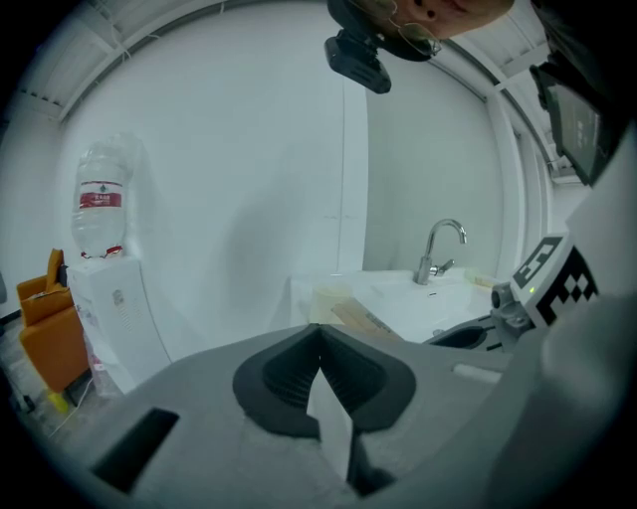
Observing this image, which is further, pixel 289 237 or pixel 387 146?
pixel 387 146

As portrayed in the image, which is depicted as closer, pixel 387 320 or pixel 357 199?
pixel 387 320

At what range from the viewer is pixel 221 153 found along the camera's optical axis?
41.9 cm

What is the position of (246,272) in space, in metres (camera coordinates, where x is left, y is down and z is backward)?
(0.254, 0.069, -0.495)

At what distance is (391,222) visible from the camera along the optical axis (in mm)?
704

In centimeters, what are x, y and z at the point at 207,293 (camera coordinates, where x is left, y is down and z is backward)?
(42.9, 15.7, -49.2)

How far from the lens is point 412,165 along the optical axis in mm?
682

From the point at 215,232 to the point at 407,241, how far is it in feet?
2.868

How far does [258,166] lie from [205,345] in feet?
2.581

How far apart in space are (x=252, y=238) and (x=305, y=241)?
179 millimetres

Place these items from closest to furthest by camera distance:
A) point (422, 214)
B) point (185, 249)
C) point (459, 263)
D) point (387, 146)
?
point (185, 249)
point (387, 146)
point (422, 214)
point (459, 263)

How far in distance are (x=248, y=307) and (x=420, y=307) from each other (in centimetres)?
61.3

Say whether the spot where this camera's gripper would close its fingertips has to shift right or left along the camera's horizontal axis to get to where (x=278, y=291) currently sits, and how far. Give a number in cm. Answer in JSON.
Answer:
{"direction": "left", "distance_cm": 15.3}

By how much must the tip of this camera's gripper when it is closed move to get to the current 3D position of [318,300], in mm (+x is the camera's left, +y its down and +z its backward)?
(10, 36, -164)

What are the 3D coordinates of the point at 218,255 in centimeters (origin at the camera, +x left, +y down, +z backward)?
(35.6, 1.0, -47.5)

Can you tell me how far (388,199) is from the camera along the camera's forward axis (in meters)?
0.689

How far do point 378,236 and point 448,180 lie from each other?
65.2cm

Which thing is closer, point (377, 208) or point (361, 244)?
point (361, 244)

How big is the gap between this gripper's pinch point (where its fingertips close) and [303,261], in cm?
40.4

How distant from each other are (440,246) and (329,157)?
2.693 feet

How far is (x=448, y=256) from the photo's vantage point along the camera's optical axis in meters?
0.797

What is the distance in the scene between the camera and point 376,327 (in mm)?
155

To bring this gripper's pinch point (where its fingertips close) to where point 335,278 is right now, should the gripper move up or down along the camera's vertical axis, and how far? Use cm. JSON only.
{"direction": "down", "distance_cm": 3.6}

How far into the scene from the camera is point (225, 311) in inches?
20.07

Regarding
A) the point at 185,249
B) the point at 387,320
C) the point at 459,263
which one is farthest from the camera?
the point at 459,263

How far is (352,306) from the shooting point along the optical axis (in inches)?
7.46

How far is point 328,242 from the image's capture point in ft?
1.666
